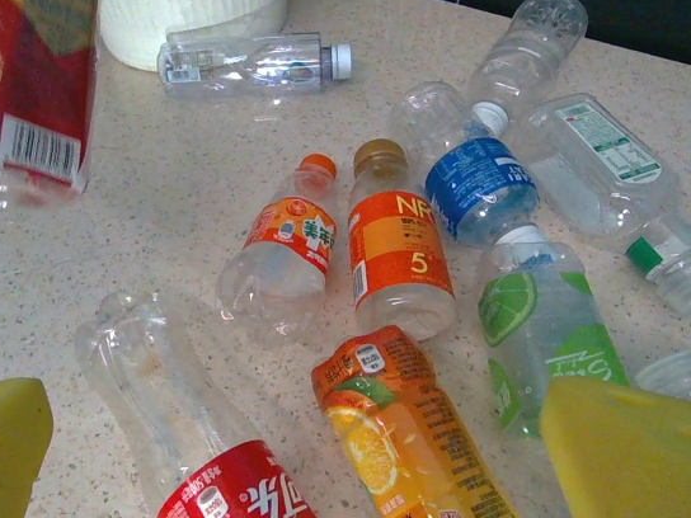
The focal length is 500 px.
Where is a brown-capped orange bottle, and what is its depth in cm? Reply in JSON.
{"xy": [399, 250], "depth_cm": 28.5}
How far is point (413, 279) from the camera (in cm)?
27.0
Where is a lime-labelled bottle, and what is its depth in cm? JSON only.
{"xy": [531, 334], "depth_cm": 25.3}
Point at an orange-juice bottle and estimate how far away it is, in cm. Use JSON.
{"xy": [405, 431], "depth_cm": 22.3}
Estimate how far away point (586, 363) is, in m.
0.238
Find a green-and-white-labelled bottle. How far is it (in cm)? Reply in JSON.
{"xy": [591, 158], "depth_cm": 32.4}
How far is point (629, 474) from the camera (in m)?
0.070
